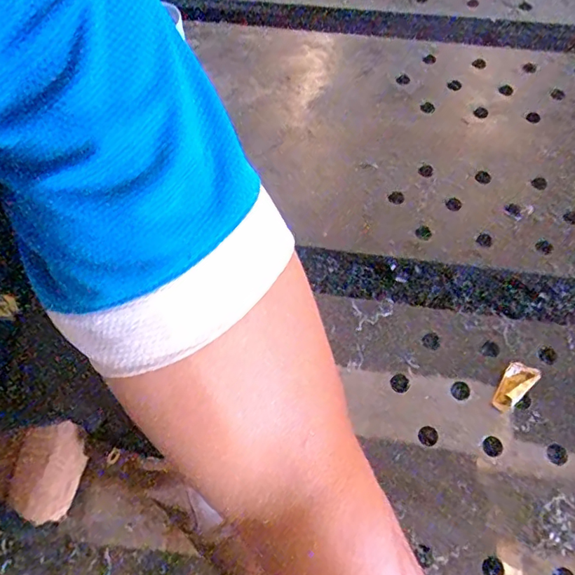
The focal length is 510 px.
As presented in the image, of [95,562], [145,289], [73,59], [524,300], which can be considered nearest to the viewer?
[73,59]

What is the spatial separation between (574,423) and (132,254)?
675mm

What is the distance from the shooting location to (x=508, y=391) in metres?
0.669

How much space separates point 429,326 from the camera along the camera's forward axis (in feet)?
2.343

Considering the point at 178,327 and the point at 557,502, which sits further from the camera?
the point at 557,502

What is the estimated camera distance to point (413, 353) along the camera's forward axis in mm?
709

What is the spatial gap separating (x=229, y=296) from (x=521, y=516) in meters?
0.582

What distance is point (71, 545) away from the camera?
605 millimetres

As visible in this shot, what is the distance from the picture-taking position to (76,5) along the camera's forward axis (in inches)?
6.01

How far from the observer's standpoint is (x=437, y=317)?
2.356ft

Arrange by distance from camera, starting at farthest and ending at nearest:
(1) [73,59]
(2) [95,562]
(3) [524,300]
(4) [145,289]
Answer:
(3) [524,300] > (2) [95,562] > (4) [145,289] > (1) [73,59]

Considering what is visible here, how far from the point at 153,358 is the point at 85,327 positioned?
2.7cm

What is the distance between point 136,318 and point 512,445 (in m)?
0.612

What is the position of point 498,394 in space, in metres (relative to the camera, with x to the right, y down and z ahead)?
(0.276, 0.140, 0.668)

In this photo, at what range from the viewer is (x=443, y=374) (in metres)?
0.693

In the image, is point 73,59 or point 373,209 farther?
point 373,209

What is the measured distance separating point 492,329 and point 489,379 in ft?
0.244

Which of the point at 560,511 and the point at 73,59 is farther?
the point at 560,511

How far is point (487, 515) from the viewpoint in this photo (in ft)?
2.028

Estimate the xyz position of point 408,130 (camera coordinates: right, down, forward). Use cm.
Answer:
(16.7, -21.6, 70.5)

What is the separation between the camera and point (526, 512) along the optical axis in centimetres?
61.1

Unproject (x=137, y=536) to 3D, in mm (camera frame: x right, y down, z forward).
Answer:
(-178, 296, 607)
